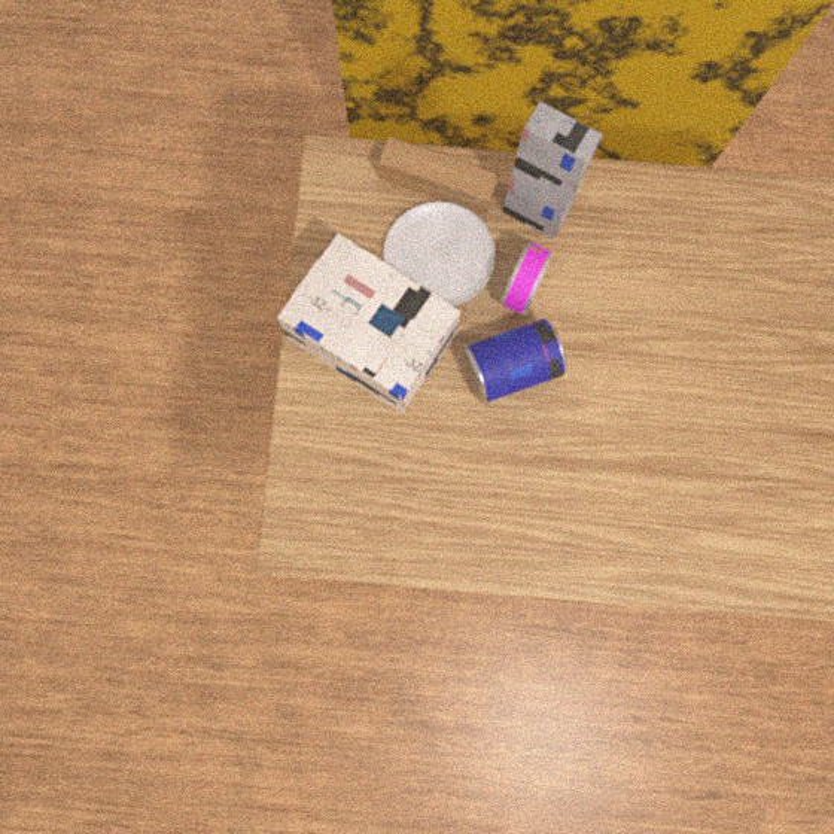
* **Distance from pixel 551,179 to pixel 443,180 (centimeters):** 16.5
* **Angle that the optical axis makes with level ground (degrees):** 80
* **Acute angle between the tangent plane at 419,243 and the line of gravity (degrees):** 90
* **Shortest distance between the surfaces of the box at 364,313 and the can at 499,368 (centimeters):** 2.2
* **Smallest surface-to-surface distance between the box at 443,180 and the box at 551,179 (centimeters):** 1.7
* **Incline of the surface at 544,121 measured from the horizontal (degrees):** 0
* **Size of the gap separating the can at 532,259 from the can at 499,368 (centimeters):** 1.5
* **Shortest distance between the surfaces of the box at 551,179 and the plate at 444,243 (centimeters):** 3.2
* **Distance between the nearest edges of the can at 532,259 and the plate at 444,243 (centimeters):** 2.6
